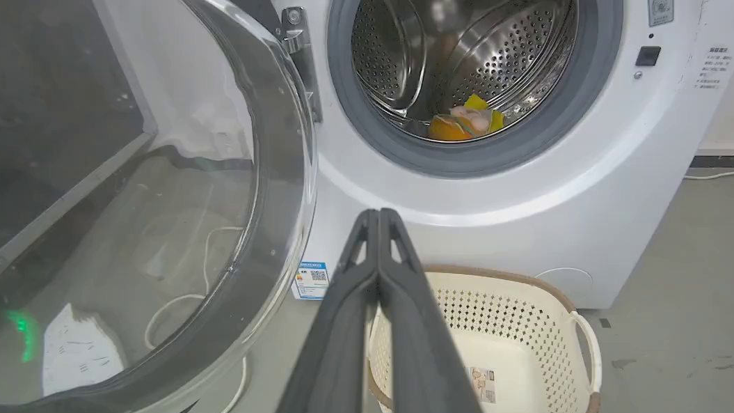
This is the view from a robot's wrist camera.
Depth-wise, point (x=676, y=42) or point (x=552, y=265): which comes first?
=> point (x=676, y=42)
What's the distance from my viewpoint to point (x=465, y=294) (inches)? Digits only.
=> 23.3
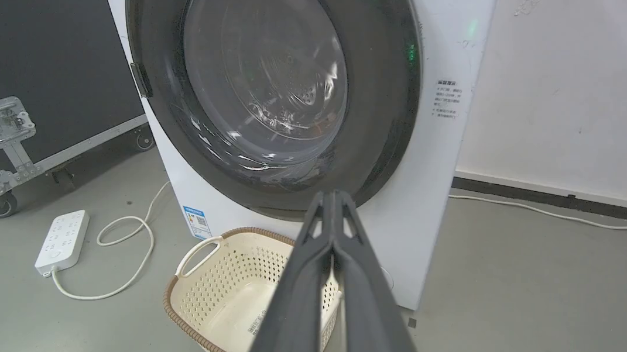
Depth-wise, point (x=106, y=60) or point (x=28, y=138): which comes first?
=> point (x=28, y=138)
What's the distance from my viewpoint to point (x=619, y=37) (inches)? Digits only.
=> 24.5
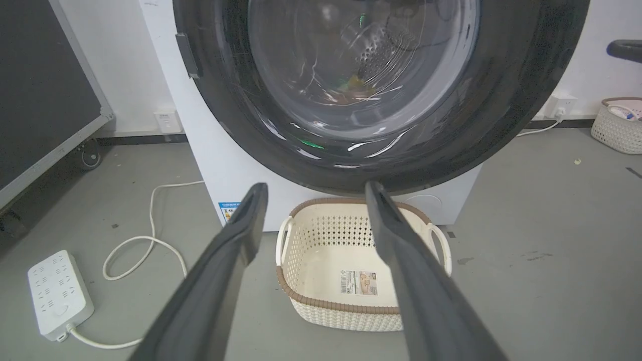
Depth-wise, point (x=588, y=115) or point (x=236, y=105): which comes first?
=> point (x=236, y=105)
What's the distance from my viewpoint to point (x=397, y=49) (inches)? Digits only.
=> 16.1
